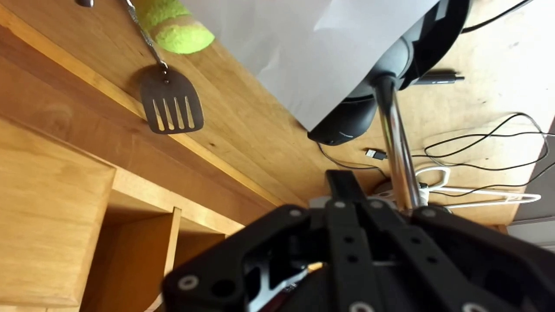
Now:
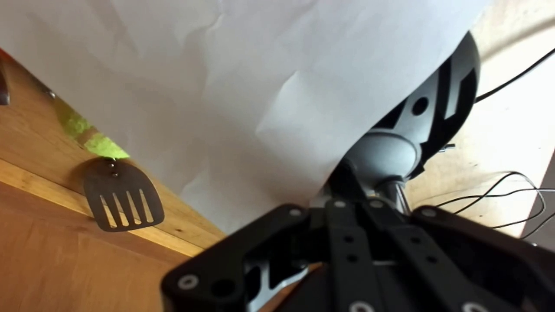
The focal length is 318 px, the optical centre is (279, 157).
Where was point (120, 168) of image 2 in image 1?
[171, 75]
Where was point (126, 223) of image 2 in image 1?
[172, 127]
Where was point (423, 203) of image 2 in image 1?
[432, 138]
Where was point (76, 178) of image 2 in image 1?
[134, 83]
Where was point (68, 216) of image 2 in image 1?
[126, 116]
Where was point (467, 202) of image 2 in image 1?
[473, 140]
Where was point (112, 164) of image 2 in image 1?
[164, 71]
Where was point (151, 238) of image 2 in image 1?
[189, 147]
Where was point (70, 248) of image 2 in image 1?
[126, 145]
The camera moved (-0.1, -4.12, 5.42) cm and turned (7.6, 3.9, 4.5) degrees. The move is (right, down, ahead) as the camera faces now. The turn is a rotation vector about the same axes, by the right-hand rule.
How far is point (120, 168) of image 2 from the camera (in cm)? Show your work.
In image 1: (171, 75)
Lens distortion: small
Without the rotation = (171, 75) rotated by (-7.6, -3.9, -4.5) degrees = (145, 127)
Shift in y = 127 - 168 = -41 px
Pixels from centre = 127 - 157 = -30 px
Depth = (focal length × move down - pixels from centre × move ahead) / shift = (318 × (-4.12) - (-30) × 5.42) / (-41) = (-1310.16 - (-162.6)) / (-41) = -1147.56 / (-41) = 28.0 cm
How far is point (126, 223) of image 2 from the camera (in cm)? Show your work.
In image 1: (172, 127)
Lens distortion: small
Without the rotation = (172, 127) rotated by (-7.6, -3.9, -4.5) degrees = (147, 179)
Shift in y = 179 - 223 = -44 px
Pixels from centre = 179 - 157 = 22 px
Depth = (focal length × move down - pixels from centre × move ahead) / shift = (318 × (-4.12) - 22 × 5.42) / (-44) = (-1310.16 - 119.24) / (-44) = -1429.4 / (-44) = 32.5 cm
